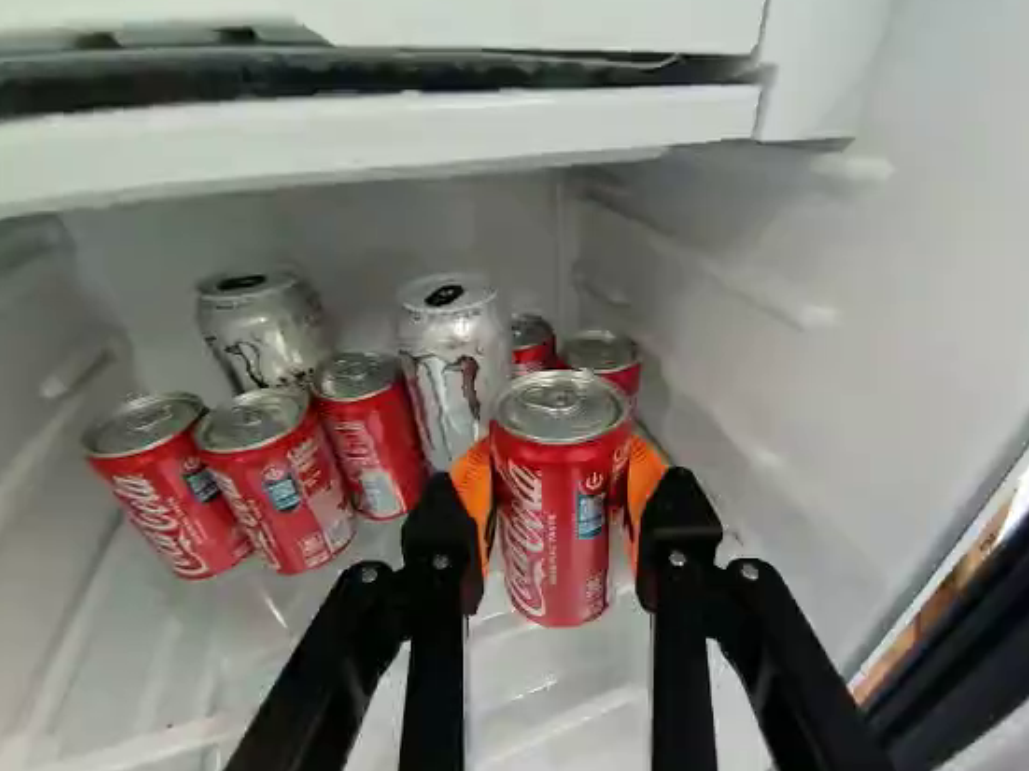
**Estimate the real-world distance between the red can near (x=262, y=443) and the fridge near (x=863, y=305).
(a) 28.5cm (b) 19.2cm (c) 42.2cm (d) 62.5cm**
a

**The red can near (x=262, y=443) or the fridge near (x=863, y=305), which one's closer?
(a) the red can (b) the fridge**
b

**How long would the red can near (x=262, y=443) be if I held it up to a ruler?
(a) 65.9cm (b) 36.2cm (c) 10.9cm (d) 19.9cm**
c

